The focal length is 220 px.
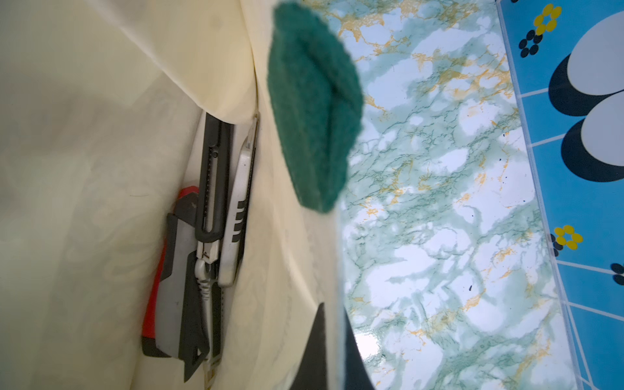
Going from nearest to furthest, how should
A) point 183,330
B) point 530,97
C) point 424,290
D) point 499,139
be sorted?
point 183,330
point 424,290
point 499,139
point 530,97

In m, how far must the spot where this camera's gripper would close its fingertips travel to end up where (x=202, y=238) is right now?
0.132

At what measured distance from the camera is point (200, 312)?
184 mm

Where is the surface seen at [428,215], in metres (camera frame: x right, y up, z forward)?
(0.128, -0.029, 0.268)

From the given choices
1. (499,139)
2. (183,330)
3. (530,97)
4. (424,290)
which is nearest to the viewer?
(183,330)

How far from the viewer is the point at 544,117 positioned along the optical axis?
32.7 centimetres

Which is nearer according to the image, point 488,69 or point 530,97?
point 488,69

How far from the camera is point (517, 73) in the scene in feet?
1.154

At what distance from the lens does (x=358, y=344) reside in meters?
0.248

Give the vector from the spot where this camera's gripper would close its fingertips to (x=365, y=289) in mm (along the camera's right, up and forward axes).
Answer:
(48, -55, 157)

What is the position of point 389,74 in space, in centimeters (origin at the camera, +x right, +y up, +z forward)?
(8.3, 13.6, 27.4)

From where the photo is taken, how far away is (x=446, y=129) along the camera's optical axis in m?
0.279

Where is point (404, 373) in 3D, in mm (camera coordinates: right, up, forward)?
(93, -197, 253)

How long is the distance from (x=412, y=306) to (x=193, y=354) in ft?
0.747

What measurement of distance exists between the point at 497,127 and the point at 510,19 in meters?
0.197

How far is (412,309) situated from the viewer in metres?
0.258

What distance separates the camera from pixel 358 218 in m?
0.256

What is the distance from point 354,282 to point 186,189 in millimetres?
197

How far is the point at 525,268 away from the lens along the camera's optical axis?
283 millimetres

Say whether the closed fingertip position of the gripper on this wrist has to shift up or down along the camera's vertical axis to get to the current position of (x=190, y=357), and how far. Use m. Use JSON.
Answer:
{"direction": "down", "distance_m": 0.079}

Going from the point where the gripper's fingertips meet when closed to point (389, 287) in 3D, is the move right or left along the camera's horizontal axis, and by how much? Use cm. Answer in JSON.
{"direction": "right", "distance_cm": 7.7}

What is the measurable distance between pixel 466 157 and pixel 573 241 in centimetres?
21.2

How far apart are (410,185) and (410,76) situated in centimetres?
12.9

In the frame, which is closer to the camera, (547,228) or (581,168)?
(581,168)

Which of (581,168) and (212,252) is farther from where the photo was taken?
(581,168)

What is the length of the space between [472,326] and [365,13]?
0.387 metres

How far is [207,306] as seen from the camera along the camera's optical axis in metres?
0.185
